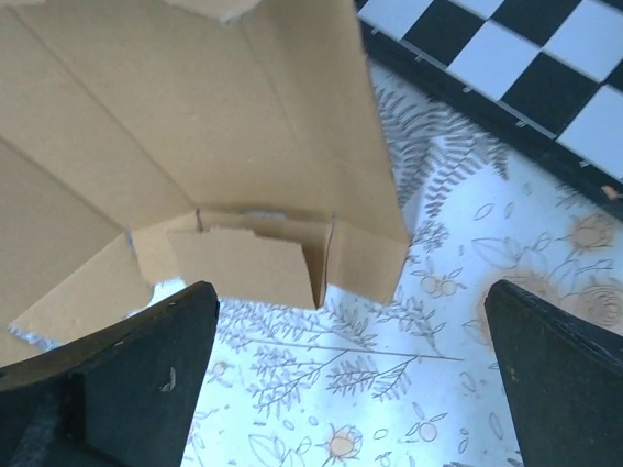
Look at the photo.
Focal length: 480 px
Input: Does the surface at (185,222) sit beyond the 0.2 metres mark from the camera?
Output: yes
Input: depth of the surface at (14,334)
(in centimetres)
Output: 29.6 centimetres from the camera.
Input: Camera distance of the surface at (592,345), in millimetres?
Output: 87 millimetres.
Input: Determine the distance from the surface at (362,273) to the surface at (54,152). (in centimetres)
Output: I'd say 16.9 centimetres.
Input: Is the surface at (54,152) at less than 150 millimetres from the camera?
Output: no
